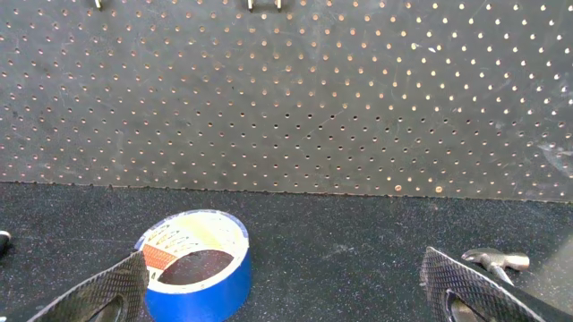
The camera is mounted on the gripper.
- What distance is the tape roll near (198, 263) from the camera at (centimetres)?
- 28.5 centimetres
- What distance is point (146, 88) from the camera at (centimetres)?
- 33.1 centimetres
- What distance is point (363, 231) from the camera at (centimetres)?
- 32.4 centimetres
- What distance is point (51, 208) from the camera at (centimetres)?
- 35.0 centimetres
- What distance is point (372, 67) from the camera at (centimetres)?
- 31.0 centimetres
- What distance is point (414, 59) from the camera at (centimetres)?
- 30.4 centimetres
